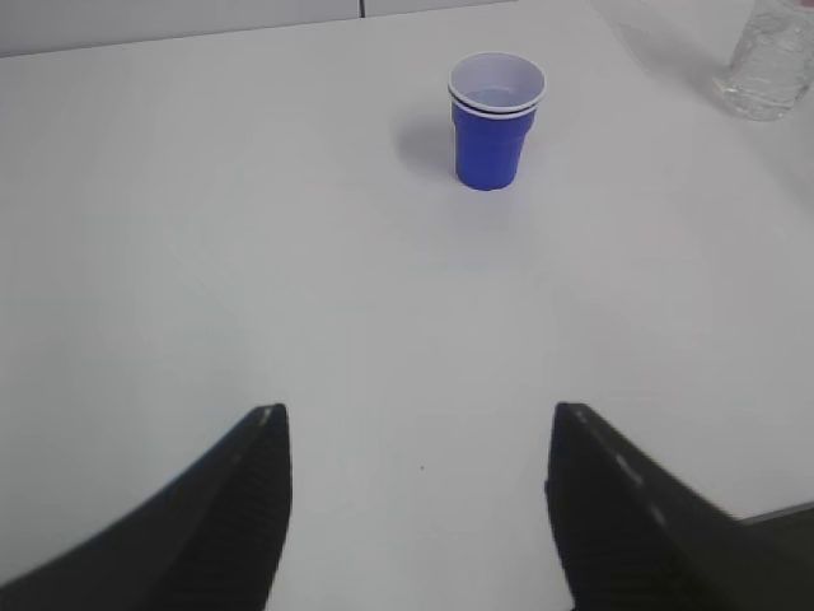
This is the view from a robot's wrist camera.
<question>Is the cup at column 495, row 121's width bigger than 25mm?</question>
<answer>Yes</answer>
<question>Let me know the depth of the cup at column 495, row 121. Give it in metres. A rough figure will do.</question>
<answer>0.44m</answer>
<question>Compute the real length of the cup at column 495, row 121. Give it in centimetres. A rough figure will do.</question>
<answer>10cm</answer>
